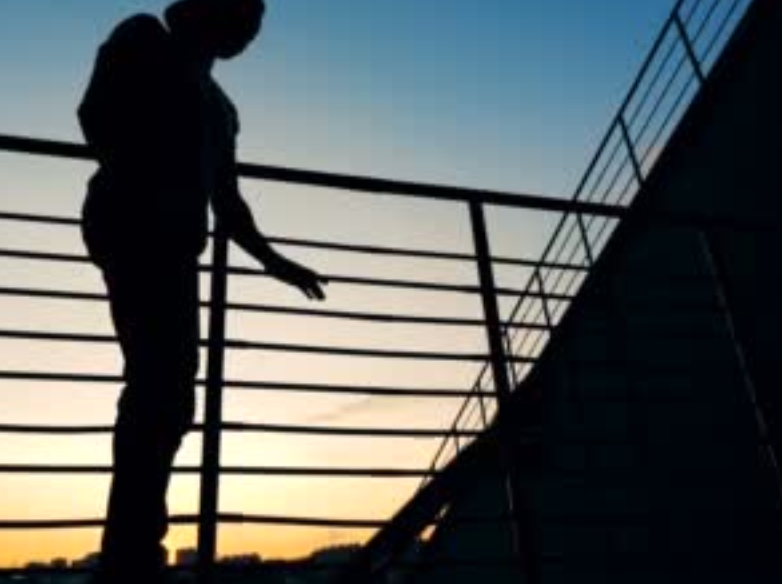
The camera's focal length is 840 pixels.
**Question:** Depth to the cap on head, please.
**Answer:** 7.1 ft

